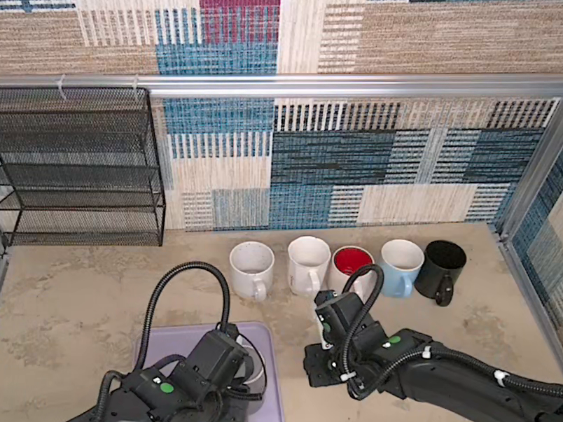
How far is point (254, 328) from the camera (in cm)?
106.0
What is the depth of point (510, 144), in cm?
110.3
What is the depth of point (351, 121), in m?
1.06
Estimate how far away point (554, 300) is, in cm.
111.1
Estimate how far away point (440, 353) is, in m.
0.62
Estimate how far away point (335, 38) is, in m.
0.92
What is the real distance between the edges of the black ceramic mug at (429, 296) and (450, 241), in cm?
12.0
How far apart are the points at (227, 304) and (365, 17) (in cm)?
55.4
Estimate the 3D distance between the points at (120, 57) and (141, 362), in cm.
57.0
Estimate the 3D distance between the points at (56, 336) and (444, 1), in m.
0.93
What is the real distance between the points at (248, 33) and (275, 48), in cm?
5.5
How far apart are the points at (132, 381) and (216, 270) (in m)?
0.19
